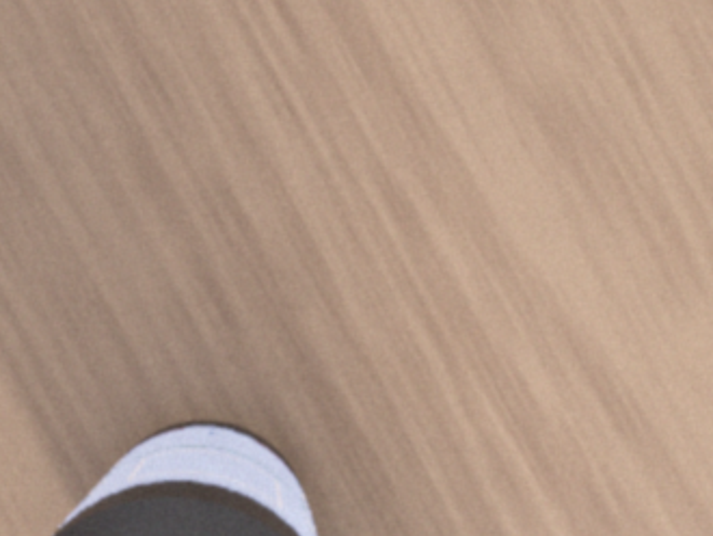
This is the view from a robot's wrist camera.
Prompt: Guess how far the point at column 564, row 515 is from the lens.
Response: 0.252 metres

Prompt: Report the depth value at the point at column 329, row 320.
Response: 0.246 metres

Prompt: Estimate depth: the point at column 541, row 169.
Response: 0.258 metres

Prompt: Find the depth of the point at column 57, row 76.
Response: 0.240 metres

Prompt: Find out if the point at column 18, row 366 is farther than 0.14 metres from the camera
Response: yes

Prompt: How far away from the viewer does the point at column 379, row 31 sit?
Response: 0.253 metres

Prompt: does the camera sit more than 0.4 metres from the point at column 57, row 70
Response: no

